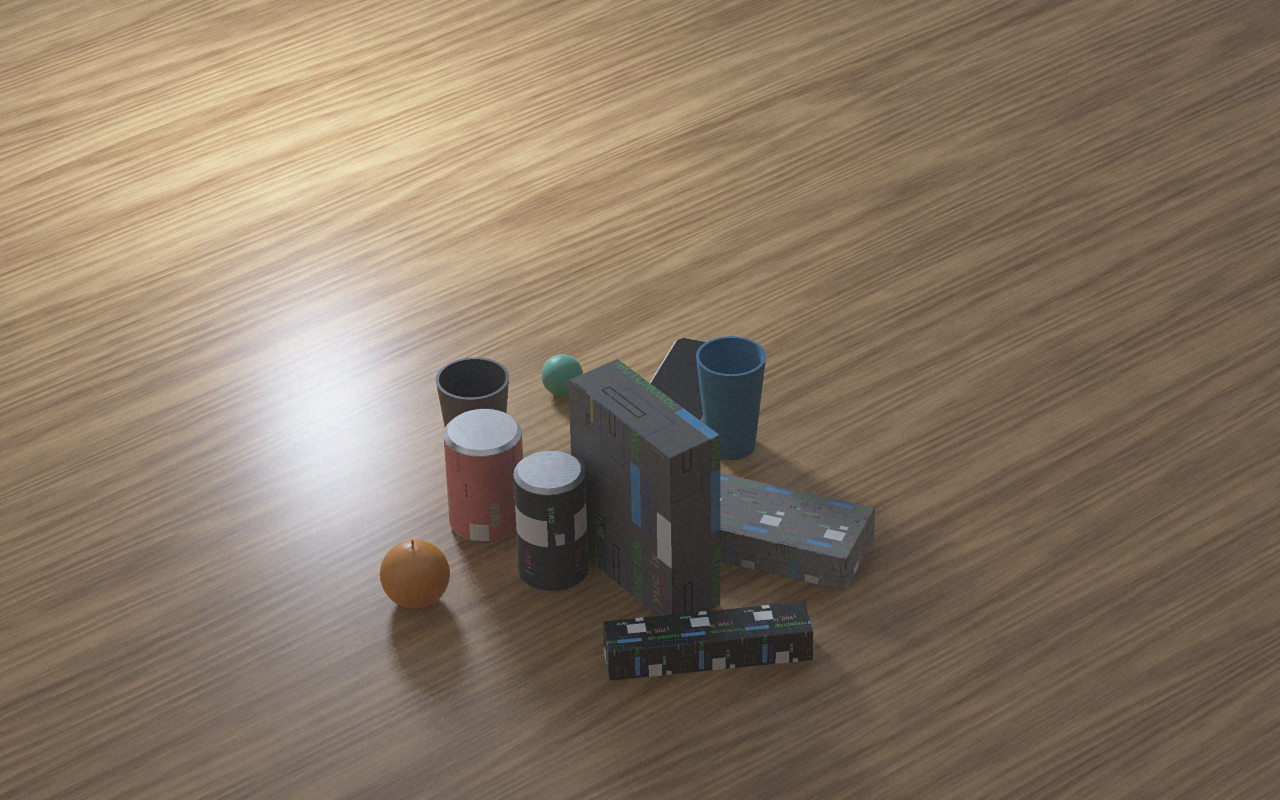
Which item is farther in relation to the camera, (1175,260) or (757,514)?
(1175,260)

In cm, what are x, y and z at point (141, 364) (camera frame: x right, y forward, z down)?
(-51.8, 319.3, -3.7)

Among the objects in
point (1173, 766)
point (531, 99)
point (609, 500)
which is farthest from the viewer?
point (531, 99)

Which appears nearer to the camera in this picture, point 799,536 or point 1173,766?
point 1173,766

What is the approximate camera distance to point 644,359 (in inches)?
125.38

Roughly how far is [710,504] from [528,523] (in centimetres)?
17.6

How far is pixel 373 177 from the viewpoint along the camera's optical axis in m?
3.491

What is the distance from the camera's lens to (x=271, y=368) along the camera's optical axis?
3183mm

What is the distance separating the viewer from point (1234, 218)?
3.388 m

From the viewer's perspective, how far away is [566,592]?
9.429ft

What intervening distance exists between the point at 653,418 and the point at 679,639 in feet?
0.657

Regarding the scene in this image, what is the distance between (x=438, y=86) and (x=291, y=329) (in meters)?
0.529

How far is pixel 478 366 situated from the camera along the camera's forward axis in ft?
9.860

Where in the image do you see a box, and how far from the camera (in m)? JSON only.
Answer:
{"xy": [648, 490], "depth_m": 2.767}

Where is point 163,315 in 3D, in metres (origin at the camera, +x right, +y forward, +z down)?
(-0.507, 3.267, -0.090)

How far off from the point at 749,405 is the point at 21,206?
3.111 feet

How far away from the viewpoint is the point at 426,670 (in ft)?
9.140

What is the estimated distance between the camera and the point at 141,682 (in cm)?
277.9
